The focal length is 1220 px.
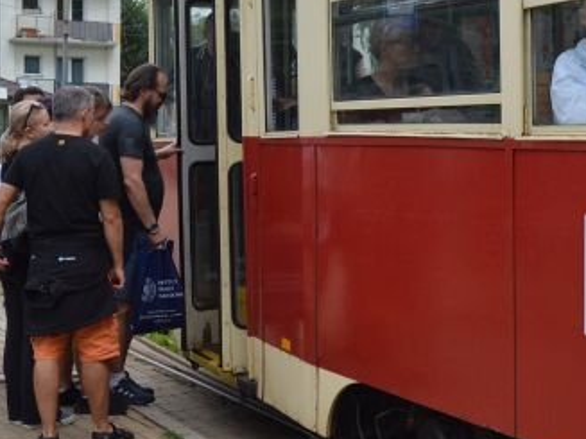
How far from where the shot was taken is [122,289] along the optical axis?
7.03 m

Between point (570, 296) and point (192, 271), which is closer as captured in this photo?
point (570, 296)

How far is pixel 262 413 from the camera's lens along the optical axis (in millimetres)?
6783

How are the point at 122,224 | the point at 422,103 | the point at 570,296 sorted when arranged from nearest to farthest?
1. the point at 570,296
2. the point at 422,103
3. the point at 122,224

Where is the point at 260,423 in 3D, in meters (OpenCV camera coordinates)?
(-0.19, 1.22, 7.35)

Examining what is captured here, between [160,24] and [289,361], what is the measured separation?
9.95ft

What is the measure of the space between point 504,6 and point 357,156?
3.86 ft

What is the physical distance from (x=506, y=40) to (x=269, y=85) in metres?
2.04

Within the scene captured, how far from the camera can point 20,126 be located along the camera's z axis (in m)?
7.27

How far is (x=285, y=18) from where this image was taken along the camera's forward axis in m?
5.82

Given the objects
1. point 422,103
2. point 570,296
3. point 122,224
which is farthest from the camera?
point 122,224

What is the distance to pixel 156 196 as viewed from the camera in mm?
7086

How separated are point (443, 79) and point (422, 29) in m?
0.24

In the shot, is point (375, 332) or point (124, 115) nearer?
point (375, 332)

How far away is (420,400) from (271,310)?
54.5 inches

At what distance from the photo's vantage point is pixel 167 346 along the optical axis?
30.7ft

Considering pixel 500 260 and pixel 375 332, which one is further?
pixel 375 332

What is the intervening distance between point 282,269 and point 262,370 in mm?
618

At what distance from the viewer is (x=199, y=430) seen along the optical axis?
7168mm

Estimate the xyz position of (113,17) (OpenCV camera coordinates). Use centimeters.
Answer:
(-895, -1016, 6151)

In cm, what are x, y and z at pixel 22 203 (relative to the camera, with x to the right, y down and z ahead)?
(-158, -10, 724)

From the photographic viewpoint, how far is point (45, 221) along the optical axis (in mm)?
6278

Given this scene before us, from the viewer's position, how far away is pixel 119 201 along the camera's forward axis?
21.2ft
